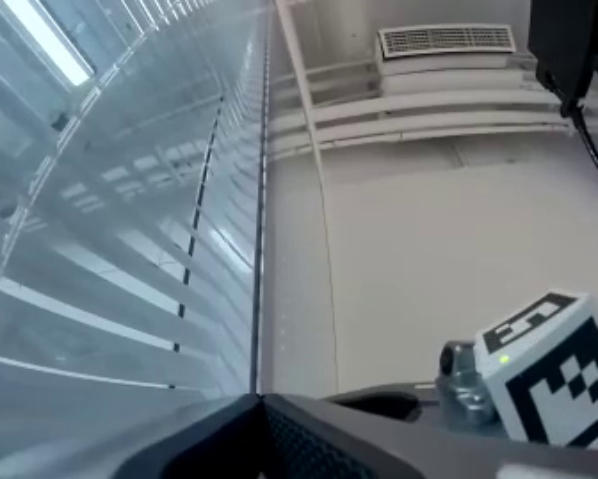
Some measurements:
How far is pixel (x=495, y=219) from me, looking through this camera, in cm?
Roughly 163.5 centimeters
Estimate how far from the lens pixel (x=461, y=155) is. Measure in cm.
Roughly 193.9 centimeters
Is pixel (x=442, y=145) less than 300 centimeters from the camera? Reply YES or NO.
YES
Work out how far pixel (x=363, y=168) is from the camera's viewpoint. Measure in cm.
Roughly 195.9 centimeters
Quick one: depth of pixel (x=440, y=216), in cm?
Roughly 169.2 centimeters
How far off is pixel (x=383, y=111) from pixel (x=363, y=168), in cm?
Roughly 46.3 centimeters
